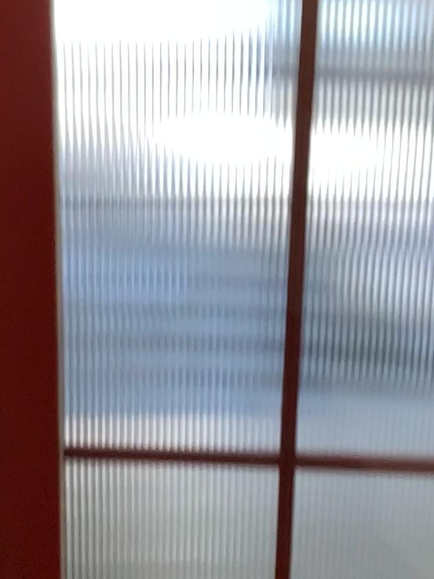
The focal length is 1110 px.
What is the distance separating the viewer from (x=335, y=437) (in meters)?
2.83

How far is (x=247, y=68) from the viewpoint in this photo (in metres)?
1.65

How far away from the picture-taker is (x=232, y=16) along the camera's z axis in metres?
1.62

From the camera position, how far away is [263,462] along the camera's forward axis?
1904 millimetres

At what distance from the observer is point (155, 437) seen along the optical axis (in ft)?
6.11

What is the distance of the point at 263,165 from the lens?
1713 mm

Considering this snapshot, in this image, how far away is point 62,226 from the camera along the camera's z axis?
1686mm
